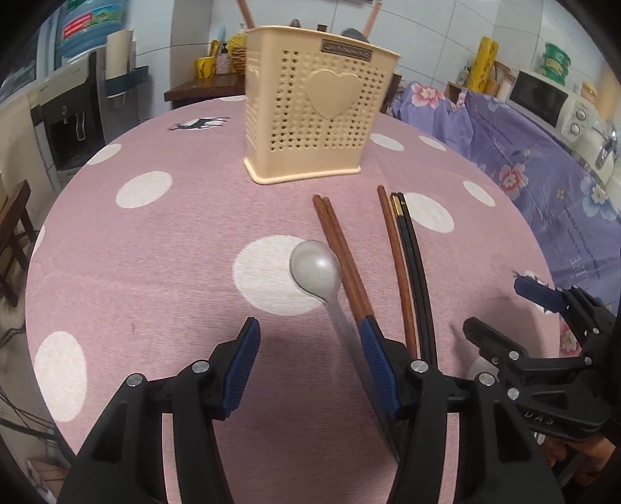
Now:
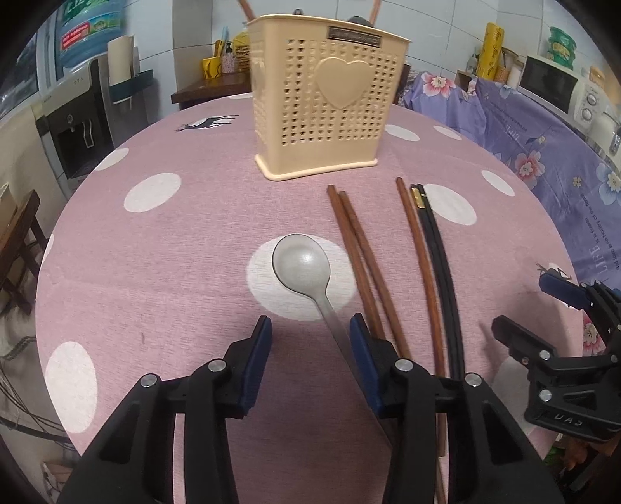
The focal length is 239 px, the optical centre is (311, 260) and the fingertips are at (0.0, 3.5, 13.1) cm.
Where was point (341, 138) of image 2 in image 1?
[327, 146]
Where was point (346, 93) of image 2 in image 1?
[335, 104]
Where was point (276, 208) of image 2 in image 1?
[262, 211]
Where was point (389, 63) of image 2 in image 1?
[378, 77]
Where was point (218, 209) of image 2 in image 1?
[208, 209]
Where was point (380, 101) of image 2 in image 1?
[367, 112]
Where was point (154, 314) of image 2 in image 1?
[144, 306]
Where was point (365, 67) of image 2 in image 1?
[354, 79]
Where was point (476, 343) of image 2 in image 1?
[448, 342]
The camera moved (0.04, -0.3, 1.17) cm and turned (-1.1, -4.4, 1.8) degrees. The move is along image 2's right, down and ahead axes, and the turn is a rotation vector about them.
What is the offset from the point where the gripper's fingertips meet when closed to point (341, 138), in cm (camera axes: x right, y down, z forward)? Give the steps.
Match in image 1: (327, 146)
Lens distortion: too large to triangulate
Depth ~ 21.0 cm
Right of the camera ~ 2.9 cm
Down from the camera ~ -11.9 cm
Offset = (right, down, depth) - fingertips = (2.9, -11.9, 21.0) - (0.0, 3.5, 13.1) = (2.9, -15.4, 7.9) cm
Is that point where the fingertips would close? no
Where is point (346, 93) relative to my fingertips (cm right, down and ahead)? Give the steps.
Match in image 1: (335, 104)
Lens distortion: too large to triangulate
Depth ~ 16.8 cm
Right of the camera ~ 3.1 cm
Down from the camera ~ -14.5 cm
Offset = (right, down, depth) - fingertips = (3.1, -14.5, 16.8) - (0.0, 3.5, 13.1) = (3.1, -18.0, 3.7) cm
Is that point where the fingertips would close? no
